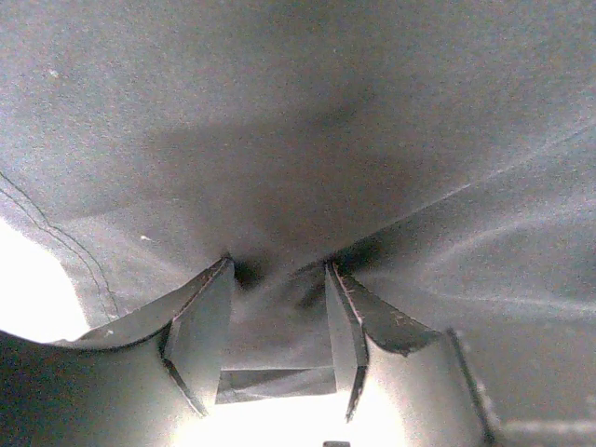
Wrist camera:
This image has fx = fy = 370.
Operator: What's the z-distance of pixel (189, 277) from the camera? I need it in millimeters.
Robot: Approximately 158 mm
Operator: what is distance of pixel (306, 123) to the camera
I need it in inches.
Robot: Approximately 4.1 in
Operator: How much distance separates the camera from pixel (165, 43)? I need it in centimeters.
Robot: Approximately 9.2 cm
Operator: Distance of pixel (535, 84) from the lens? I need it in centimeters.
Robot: Approximately 8.9 cm
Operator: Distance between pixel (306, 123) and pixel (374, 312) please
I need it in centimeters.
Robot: Approximately 5.5 cm
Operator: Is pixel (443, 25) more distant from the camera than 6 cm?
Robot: Yes
